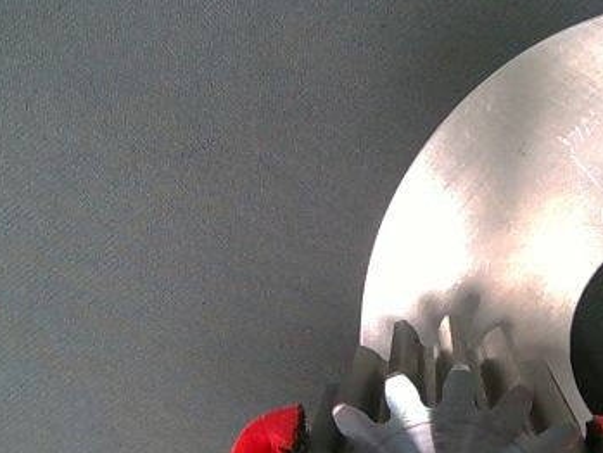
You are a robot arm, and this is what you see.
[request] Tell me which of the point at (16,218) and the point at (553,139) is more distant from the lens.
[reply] the point at (16,218)
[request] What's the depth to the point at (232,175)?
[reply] 145 millimetres
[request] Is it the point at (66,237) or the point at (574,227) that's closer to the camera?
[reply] the point at (574,227)
